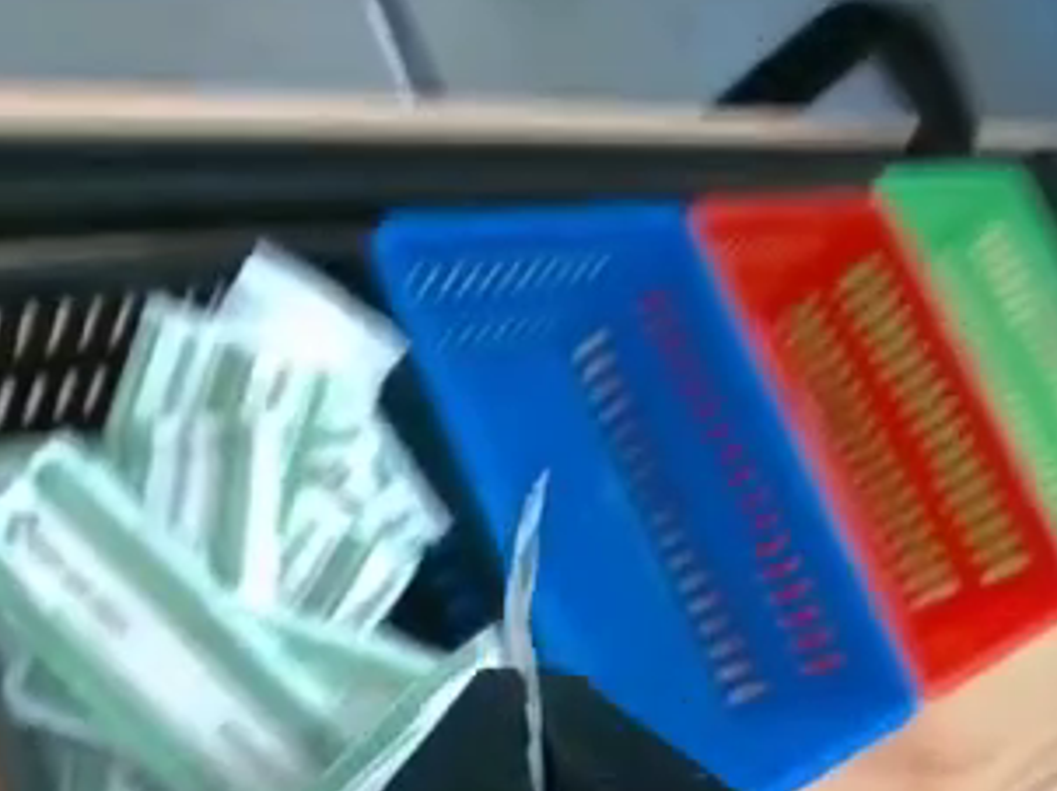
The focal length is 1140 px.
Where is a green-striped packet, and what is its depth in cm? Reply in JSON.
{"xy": [183, 680], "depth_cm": 19.7}
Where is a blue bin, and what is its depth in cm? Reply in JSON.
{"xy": [579, 348], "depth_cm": 34.8}
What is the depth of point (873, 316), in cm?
39.7
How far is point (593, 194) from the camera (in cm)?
37.3
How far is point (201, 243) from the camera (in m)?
0.285
